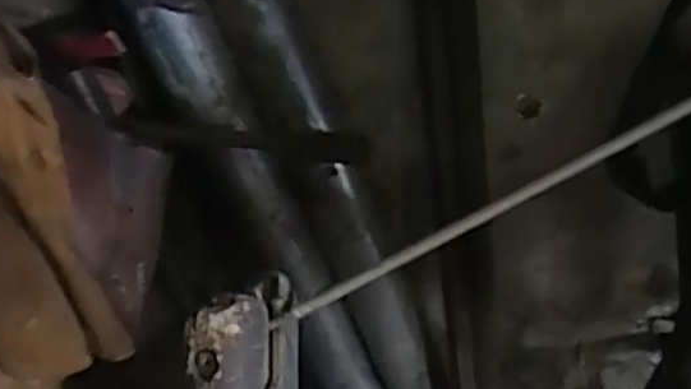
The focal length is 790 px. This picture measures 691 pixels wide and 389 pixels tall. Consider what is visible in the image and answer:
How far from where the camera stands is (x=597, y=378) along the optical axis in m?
1.161

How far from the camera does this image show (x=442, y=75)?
0.900 m

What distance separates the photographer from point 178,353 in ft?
2.520

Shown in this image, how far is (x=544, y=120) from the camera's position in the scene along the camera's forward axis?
89.8 centimetres

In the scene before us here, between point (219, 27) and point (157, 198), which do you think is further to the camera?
point (219, 27)

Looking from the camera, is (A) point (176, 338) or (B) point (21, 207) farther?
(A) point (176, 338)

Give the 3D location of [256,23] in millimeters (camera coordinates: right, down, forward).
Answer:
(-89, -172, 798)

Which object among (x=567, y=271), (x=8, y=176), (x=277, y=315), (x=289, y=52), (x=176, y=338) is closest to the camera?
(x=277, y=315)

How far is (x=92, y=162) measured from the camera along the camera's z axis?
633 millimetres

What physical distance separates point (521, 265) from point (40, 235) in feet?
2.221

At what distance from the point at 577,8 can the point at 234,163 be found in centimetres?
40.5

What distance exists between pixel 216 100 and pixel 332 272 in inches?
10.91

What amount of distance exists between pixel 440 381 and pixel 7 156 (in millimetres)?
778

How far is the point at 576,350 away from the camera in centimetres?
113.2

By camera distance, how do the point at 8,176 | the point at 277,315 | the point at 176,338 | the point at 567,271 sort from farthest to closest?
1. the point at 567,271
2. the point at 176,338
3. the point at 8,176
4. the point at 277,315

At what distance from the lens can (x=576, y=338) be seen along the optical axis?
111.8 cm

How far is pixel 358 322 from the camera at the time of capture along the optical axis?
3.392 ft

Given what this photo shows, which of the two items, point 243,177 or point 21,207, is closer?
point 21,207

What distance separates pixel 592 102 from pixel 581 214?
0.621ft

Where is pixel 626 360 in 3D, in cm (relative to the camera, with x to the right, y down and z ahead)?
(39.7, 23.4, 110.9)

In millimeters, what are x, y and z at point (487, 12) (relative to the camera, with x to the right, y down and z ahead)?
(155, -199, 851)

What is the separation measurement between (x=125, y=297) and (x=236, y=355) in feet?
1.484

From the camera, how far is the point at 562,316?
1100 mm
